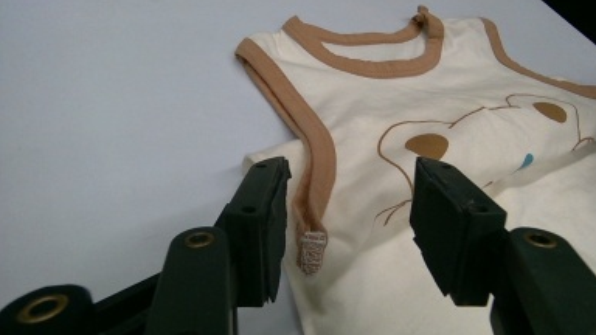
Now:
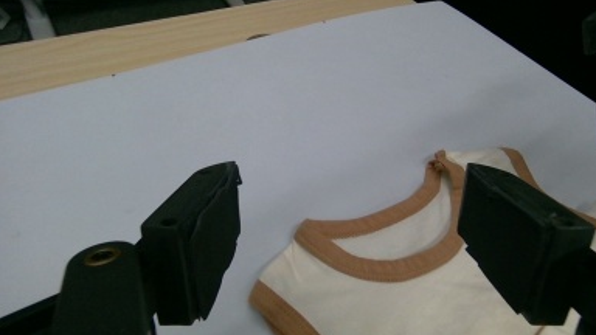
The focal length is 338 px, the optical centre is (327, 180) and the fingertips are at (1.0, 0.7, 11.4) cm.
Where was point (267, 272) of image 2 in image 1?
[256, 35]
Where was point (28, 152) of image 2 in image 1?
out of view
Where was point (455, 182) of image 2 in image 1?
[432, 32]
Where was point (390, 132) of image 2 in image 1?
out of view
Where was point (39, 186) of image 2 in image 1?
out of view
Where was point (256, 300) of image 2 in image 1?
[242, 46]
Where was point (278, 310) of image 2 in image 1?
[258, 56]
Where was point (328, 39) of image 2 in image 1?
out of view
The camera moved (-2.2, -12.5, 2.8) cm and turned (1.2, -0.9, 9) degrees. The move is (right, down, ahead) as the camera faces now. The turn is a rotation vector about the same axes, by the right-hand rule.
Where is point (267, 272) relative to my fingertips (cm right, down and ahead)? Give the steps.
In image 1: (256, 35)
Lens distortion: small
With the camera's turn undone = (256, 35) rotated by (-1.2, 0.9, -9) degrees = (241, 56)
Parallax in y = 56 - 272 = -216 px
Pixels from centre = 56 - 180 = -124 px
Depth = (focal length * move down - pixels from centre * move ahead) / parallax = (338 * (-12.5) - (-124) * 2.8) / (-216) = (-4225 - (-347.2)) / (-216) = -3877.8 / (-216) = 18.0 cm
Right of the camera = (x - centre x) * depth / focal length = (267 - 327) * 18.0 / 338 = -3.2 cm
Down from the camera = (y - centre y) * depth / focal length = (272 - 180) * 18.0 / 338 = 4.9 cm
Offset = (right, down, depth) - fingertips = (-3.2, 4.9, 18.0) - (1.0, 0.7, 11.4) = (-4.2, 4.2, 6.6) cm
Between the fingers? no
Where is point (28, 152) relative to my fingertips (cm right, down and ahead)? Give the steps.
In image 1: out of view, so can't triangulate
Depth: about 20.4 cm
Right of the camera: about -18.2 cm
Down from the camera: about -1.7 cm
Offset = (right, down, depth) - fingertips = (-18.2, -1.7, 20.4) - (1.0, 0.7, 11.4) = (-19.2, -2.4, 9.0) cm
Between the fingers? no
